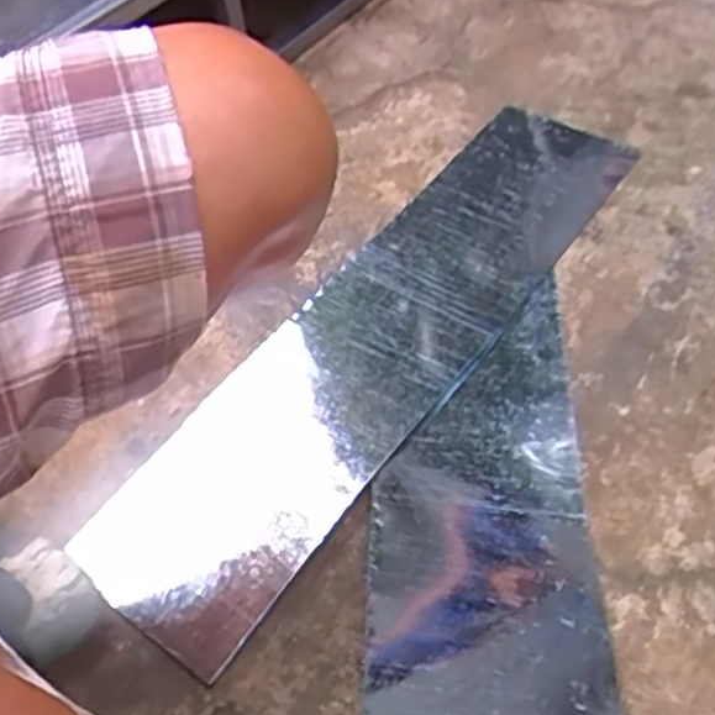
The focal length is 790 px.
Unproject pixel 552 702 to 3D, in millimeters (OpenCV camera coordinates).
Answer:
(103, 182, 410)

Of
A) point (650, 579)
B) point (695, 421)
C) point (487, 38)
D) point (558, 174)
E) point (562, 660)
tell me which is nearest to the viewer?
point (562, 660)

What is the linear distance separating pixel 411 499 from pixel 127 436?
8.65 inches

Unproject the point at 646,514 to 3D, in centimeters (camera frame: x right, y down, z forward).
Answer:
(18.7, 10.2, 51.0)

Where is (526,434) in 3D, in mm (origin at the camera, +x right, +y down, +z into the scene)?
(119, 54, 556)

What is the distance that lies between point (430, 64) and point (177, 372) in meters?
0.471

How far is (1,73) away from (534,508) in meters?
0.389

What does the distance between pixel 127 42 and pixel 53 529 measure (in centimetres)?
35.2

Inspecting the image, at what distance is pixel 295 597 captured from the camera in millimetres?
488

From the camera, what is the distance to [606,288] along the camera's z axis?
63.5cm

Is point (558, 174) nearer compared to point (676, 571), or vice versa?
point (676, 571)

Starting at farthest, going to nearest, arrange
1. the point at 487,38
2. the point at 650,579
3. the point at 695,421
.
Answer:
the point at 487,38 → the point at 695,421 → the point at 650,579

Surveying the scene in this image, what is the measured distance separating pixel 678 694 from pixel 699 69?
24.20 inches

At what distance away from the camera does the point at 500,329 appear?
0.612 metres

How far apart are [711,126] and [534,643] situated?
0.531 metres

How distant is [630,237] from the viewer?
2.190 ft

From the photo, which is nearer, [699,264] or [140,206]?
[140,206]

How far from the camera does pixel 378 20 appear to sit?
96.5cm

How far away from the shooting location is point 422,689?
40.1cm

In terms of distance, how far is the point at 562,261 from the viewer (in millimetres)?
655

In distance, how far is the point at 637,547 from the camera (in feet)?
1.628

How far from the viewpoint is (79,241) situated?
0.281 metres

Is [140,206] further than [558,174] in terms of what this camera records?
No
